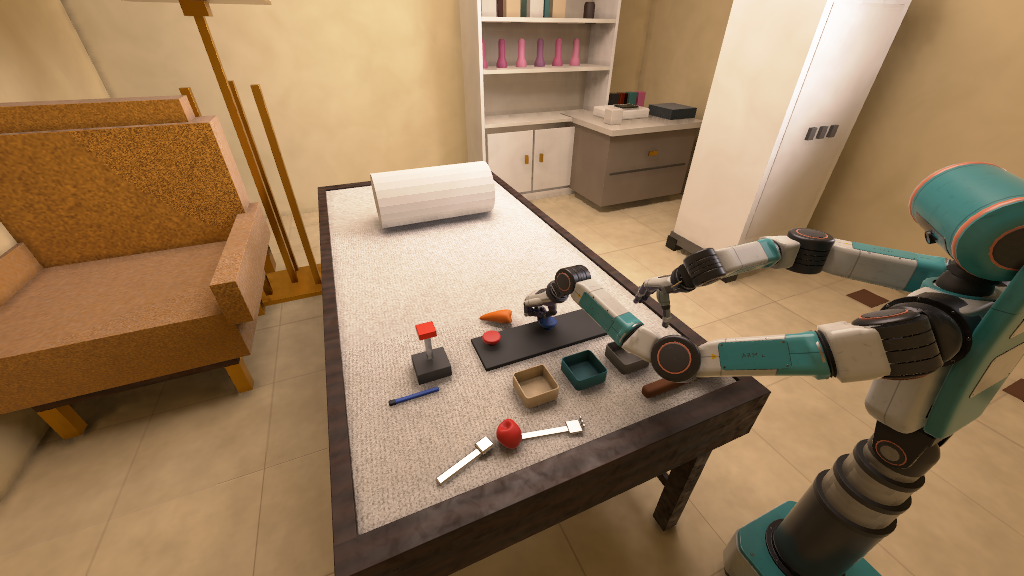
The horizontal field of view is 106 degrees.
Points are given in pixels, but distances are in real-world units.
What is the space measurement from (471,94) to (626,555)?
357.0 centimetres

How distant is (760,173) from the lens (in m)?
2.379

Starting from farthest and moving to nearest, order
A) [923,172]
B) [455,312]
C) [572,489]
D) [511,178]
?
[511,178], [923,172], [455,312], [572,489]

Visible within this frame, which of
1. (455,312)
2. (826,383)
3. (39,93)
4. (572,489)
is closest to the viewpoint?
(572,489)

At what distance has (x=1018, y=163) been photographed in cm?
208.8

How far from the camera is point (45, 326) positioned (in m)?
1.513

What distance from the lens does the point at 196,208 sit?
6.560 ft

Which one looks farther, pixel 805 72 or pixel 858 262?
pixel 805 72

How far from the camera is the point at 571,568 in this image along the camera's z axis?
129.3 cm

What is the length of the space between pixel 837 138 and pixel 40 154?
4.194 metres

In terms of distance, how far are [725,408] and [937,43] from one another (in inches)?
115.74

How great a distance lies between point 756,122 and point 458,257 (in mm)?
2054

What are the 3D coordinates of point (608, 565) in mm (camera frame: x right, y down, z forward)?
(324, 930, 1300)

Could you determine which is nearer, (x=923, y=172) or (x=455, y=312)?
(x=455, y=312)

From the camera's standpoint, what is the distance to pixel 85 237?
188.1 centimetres

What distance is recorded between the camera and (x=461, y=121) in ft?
12.851

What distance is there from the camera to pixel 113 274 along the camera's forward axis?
1835 millimetres

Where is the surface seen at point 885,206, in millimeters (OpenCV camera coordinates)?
(2550, -556, 2648)

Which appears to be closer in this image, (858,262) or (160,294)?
(858,262)

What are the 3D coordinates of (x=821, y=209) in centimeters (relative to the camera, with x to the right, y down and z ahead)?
(240.5, -61.0, 301.4)

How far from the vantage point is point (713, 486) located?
5.014 ft

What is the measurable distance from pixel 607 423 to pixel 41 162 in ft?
8.376

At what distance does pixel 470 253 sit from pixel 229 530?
1.325 meters
